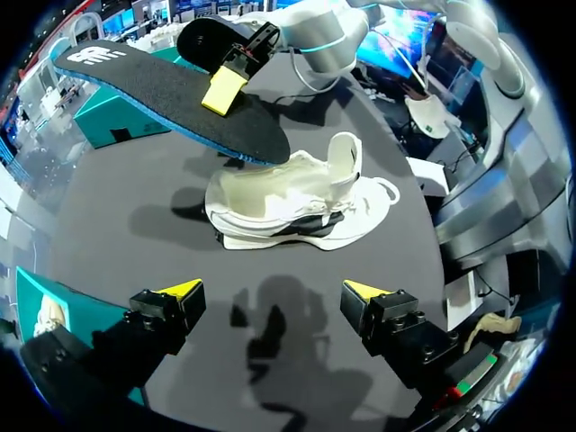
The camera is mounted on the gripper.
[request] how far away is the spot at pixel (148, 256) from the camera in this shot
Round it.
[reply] approximately 26 cm
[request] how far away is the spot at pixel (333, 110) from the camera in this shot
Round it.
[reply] approximately 47 cm
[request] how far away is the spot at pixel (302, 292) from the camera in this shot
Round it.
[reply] approximately 27 cm
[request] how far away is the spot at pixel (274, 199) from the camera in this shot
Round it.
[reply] approximately 28 cm
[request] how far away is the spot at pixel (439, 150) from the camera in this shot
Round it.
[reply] approximately 86 cm
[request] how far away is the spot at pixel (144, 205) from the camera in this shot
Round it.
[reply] approximately 29 cm
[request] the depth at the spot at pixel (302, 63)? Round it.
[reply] approximately 62 cm
